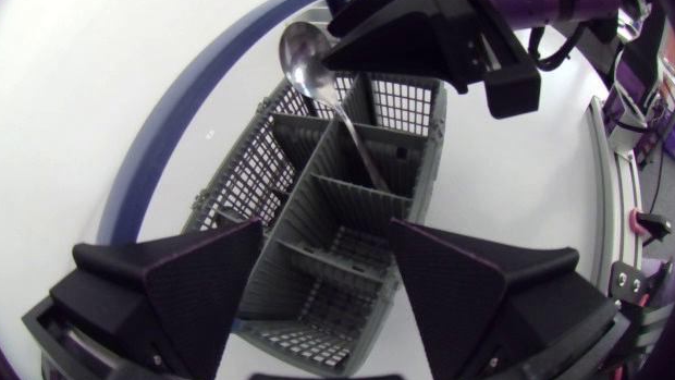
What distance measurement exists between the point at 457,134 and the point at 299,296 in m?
0.262

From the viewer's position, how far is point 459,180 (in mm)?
256

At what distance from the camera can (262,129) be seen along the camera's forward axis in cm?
21.5

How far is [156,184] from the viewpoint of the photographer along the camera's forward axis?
2.42 inches

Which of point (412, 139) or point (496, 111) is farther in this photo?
point (412, 139)

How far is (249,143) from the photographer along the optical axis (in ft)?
0.647

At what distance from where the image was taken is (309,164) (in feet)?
0.552

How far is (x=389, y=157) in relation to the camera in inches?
7.57

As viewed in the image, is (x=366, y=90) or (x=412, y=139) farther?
(x=366, y=90)

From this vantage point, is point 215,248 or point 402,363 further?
point 402,363

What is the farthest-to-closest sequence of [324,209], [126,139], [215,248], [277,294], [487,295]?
[126,139]
[324,209]
[277,294]
[215,248]
[487,295]

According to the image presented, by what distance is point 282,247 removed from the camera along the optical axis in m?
0.158

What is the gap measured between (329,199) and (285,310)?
10.2 cm

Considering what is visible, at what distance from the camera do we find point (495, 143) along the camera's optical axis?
265 millimetres

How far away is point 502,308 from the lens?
0.039m

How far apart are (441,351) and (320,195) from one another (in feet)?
0.478

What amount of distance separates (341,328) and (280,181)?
15.8cm

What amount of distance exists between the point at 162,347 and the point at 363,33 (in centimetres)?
14.4

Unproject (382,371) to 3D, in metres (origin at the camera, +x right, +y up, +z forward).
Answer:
(0.044, -0.170, 0.182)

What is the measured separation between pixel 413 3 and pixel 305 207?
0.469 ft

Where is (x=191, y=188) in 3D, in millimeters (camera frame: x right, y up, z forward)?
(-232, -2, 344)

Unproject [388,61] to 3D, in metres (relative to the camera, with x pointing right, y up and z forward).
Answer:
(0.028, 0.069, 0.119)

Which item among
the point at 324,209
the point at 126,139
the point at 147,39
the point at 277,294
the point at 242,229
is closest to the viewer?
the point at 242,229
